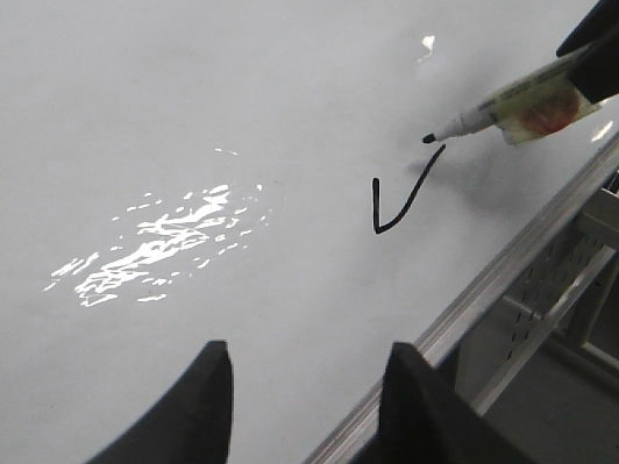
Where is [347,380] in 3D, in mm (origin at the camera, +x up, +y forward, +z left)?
(-79, 308, -20)

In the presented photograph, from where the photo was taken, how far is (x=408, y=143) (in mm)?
337

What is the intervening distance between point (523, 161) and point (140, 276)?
256 mm

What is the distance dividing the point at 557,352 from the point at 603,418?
0.459 feet

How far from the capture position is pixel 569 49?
0.906 ft

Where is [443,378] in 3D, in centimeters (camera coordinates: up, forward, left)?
(-2.4, 9.6, -2.2)

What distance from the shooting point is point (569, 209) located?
39.2cm

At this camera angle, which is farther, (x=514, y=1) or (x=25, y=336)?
(x=514, y=1)

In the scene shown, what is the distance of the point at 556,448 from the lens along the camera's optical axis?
1.08 meters

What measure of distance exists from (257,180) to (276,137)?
2.5 centimetres

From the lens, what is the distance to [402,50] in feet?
1.11

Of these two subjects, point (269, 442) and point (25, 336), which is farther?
point (269, 442)

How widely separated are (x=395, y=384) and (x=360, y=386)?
20.6cm

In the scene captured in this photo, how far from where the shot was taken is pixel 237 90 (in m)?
0.29

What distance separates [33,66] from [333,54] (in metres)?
0.15

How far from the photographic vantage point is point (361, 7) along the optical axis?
0.33 m

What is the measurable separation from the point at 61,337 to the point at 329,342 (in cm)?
13.1

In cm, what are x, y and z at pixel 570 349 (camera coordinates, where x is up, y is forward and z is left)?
(-23.2, 115.3, -51.7)

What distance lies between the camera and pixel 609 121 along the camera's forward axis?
1.381ft

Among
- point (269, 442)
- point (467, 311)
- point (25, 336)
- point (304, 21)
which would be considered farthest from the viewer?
point (467, 311)

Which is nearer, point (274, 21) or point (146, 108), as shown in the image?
point (146, 108)

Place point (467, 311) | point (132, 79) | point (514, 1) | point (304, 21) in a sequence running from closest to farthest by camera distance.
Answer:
point (132, 79), point (304, 21), point (467, 311), point (514, 1)

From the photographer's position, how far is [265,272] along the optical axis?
11.40 inches
